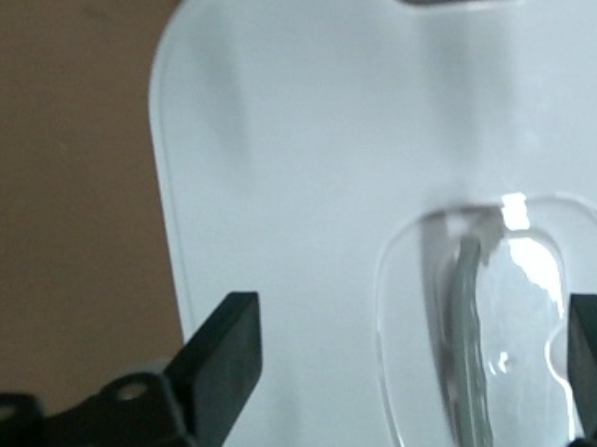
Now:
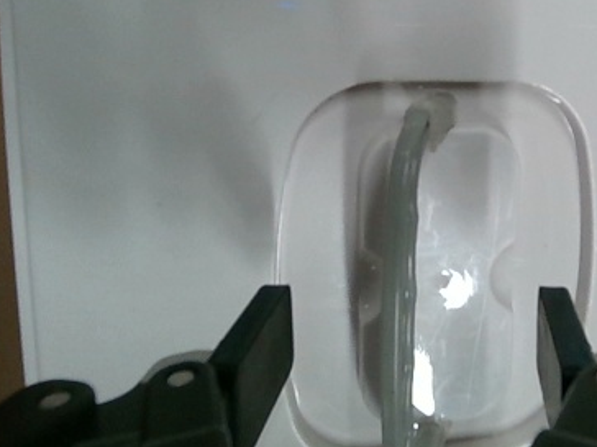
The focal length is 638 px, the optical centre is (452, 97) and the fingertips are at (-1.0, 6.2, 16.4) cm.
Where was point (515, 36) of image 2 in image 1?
[546, 161]
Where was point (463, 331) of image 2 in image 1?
[534, 400]
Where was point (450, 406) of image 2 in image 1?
out of view
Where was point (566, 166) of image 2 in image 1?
out of view
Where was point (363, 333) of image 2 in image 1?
[452, 407]
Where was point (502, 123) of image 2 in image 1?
[546, 230]
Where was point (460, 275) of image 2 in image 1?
[525, 356]
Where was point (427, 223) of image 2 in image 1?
[492, 316]
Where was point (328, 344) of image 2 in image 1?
[427, 418]
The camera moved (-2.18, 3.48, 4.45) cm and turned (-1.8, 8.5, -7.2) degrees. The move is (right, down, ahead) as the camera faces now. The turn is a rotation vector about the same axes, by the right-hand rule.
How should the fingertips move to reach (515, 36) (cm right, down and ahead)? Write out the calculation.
Same point in image 1: (546, 161)
Lens distortion: small
Corrected for the turn = (546, 161) rotated by (1.8, -8.5, 7.2) degrees = (443, 146)
Shift in y = 146 - 36 = 110 px
Pixels from centre = 146 - 97 = 49 px
Depth = (focal length * move down - pixels from centre * move ahead) / shift = (638 * 3.48 - 49 * 4.45) / 110 = (2220.24 - 218.05) / 110 = 2002.19 / 110 = 18.2 cm
Right of the camera = (x - centre x) * depth / focal length = (515 - 452) * 18.2 / 638 = 1.8 cm
Down from the camera = (y - centre y) * depth / focal length = (36 - 97) * 18.2 / 638 = -1.7 cm
Offset = (right, down, depth) - fingertips = (1.8, -1.7, 18.2) - (-1.0, 6.2, 16.4) = (2.8, -7.9, 1.8) cm
Between the fingers? no
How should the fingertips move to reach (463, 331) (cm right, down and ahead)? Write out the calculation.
Same point in image 1: (534, 400)
Lens distortion: small
Corrected for the turn = (534, 400) rotated by (1.8, -8.5, 7.2) degrees = (402, 377)
Shift in x = 402 - 463 = -61 px
Pixels from centre = 402 - 452 = -50 px
Depth = (focal length * move right - pixels from centre * move ahead) / shift = (638 * (-2.18) - (-50) * 4.45) / (-61) = (-1390.84 - (-222.5)) / (-61) = -1168.34 / (-61) = 19.2 cm
Right of the camera = (x - centre x) * depth / focal length = (463 - 452) * 19.2 / 638 = 0.3 cm
Down from the camera = (y - centre y) * depth / focal length = (331 - 97) * 19.2 / 638 = 7.0 cm
Offset = (right, down, depth) - fingertips = (0.3, 7.0, 19.2) - (-1.0, 6.2, 16.4) = (1.3, 0.8, 2.8) cm
Between the fingers? no
